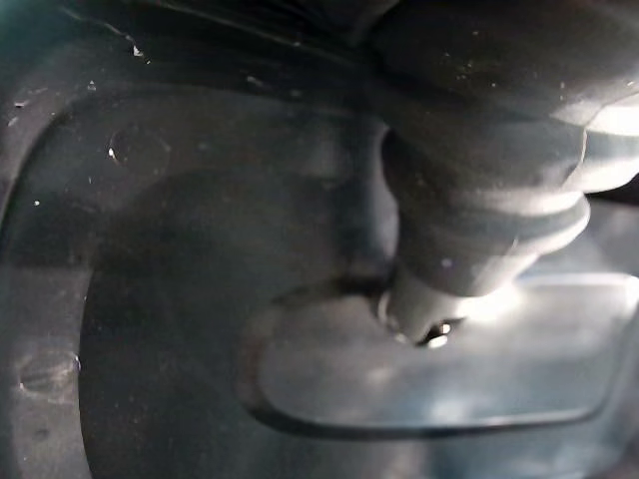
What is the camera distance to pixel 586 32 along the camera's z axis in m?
0.043

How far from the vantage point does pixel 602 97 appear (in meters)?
0.052

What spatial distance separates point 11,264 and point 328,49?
0.108 metres

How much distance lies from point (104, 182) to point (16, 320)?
46 millimetres

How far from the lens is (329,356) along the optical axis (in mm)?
116

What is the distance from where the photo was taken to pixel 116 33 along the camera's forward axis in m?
0.081

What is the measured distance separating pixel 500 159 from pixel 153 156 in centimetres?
9.6

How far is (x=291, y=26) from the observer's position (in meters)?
0.087

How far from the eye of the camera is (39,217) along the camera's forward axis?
86 millimetres

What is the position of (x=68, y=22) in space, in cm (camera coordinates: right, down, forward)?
(-6.6, -5.8, 7.6)

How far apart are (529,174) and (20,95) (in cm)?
12.3

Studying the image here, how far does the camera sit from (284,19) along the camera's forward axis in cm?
8.7

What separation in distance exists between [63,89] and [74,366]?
0.082m

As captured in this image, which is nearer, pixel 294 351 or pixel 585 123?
pixel 585 123

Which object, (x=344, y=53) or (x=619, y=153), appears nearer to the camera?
(x=619, y=153)

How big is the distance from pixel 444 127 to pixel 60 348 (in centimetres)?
12.3

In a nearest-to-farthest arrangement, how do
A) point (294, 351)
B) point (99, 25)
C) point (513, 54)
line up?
1. point (513, 54)
2. point (99, 25)
3. point (294, 351)

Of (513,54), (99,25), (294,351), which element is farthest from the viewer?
(294,351)

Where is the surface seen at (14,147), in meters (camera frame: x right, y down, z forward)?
(-0.083, -0.027, 0.080)

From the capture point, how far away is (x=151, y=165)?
0.095 meters

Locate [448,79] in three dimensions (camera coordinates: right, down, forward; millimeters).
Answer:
(22, -32, 56)

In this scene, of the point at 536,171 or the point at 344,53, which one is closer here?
the point at 536,171

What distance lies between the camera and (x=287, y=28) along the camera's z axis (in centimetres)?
8.7
